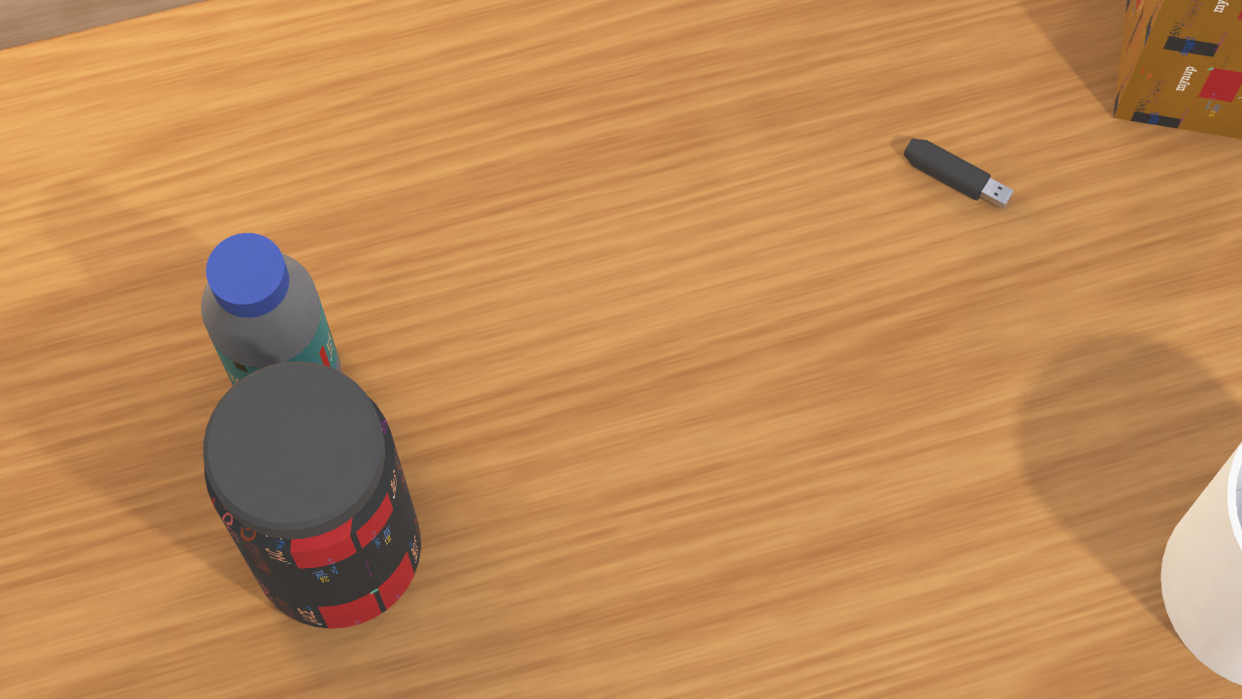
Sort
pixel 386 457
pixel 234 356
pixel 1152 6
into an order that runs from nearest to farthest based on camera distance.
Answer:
pixel 386 457 → pixel 234 356 → pixel 1152 6

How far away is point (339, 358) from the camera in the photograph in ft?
3.067

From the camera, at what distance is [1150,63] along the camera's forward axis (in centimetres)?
93.2

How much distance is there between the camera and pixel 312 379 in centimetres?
79.2

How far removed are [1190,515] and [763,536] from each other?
0.566ft

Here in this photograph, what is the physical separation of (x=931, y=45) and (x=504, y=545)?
304 millimetres

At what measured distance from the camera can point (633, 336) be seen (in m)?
0.943

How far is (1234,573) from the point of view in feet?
2.654

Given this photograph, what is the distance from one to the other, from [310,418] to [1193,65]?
1.342 feet

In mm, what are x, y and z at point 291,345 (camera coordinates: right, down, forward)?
(-130, -2, 859)

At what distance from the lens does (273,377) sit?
792 millimetres

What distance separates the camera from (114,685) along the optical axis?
88.7cm

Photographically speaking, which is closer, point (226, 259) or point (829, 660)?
point (226, 259)

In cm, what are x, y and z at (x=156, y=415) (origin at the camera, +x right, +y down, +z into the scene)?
(-19.8, 2.8, 93.0)

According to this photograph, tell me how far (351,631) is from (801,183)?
27.9 centimetres

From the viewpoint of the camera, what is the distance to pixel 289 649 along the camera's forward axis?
2.927ft

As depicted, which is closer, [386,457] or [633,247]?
[386,457]
